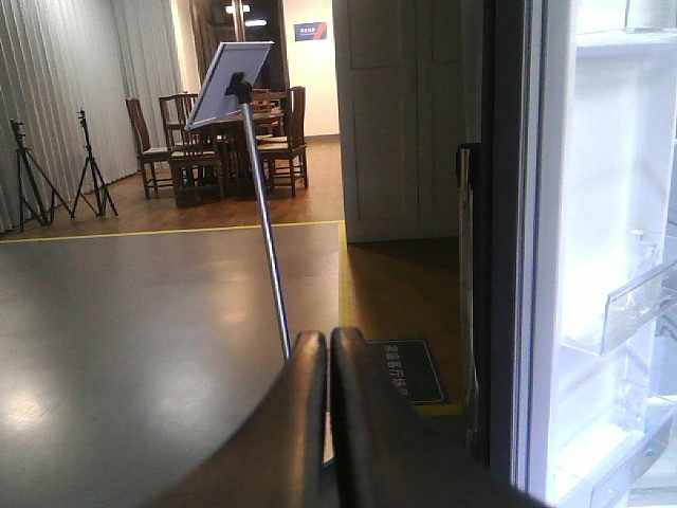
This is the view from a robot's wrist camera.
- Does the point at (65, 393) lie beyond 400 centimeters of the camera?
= No.
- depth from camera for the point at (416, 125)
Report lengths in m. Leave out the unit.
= 3.207
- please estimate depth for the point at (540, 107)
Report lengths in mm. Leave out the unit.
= 593
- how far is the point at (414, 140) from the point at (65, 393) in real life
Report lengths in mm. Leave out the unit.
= 2303
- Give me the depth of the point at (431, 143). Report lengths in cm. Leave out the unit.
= 324.1
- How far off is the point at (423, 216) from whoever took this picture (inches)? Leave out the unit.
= 133.3
